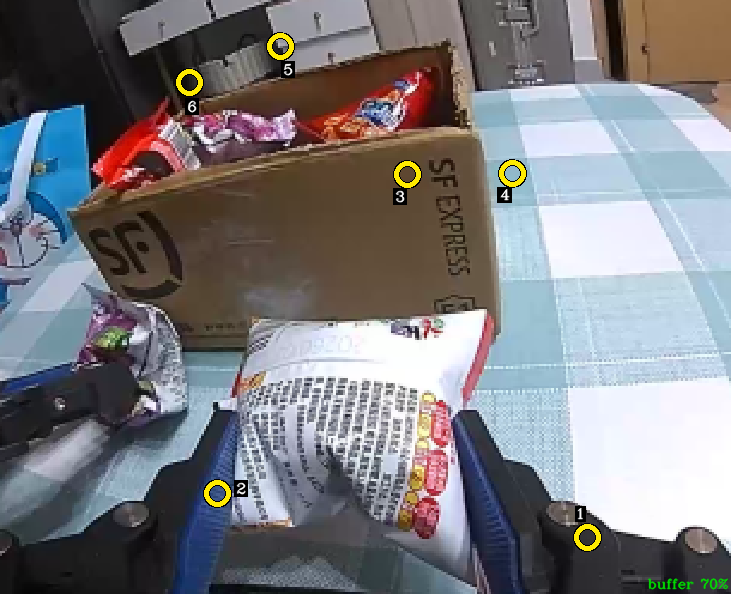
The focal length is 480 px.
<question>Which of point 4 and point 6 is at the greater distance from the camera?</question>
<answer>Point 6</answer>
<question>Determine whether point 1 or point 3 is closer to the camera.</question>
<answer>Point 1</answer>
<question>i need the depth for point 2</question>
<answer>87 mm</answer>
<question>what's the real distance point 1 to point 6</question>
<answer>2275 mm</answer>
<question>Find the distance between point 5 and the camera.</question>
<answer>1708 mm</answer>
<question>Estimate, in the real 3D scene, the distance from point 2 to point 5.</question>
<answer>1947 mm</answer>
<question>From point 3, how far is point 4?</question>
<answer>221 mm</answer>
